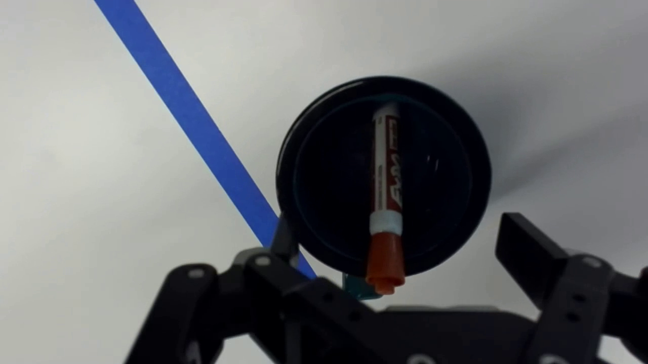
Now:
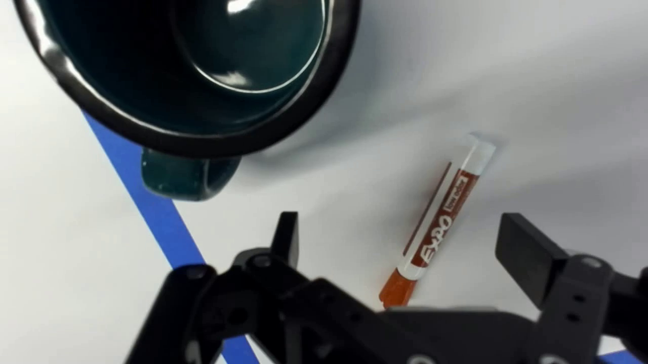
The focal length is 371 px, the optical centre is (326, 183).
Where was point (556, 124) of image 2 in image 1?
[618, 176]
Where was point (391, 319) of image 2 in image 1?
on the gripper
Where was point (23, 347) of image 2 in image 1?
out of view
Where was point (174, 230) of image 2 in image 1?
hidden
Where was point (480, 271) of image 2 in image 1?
hidden
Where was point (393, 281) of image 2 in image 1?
hidden
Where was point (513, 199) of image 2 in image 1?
[593, 238]
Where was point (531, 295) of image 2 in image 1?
on the gripper
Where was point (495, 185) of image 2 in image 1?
[576, 229]
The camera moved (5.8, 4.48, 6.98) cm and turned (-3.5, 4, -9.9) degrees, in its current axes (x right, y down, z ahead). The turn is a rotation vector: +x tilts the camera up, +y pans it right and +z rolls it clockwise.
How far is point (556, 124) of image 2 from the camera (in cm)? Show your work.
Match in image 1: (618, 176)
Lens distortion: small
With the camera's turn undone = (618, 176) rotated by (3.5, -4, 9.9) degrees = (577, 200)
Disparity in y = 200 - 124 = 76 px
Pixels from centre = 200 - 183 = 17 px
Depth = (focal length * move down - pixels from centre * move ahead) / disparity = (371 * 4.48 - 17 * 6.98) / 76 = (1662.08 - 118.66) / 76 = 1543.42 / 76 = 20.3 cm
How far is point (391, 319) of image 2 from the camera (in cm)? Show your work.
Match in image 1: it moves with the camera, so can't triangulate
Depth by eye: about 8.7 cm
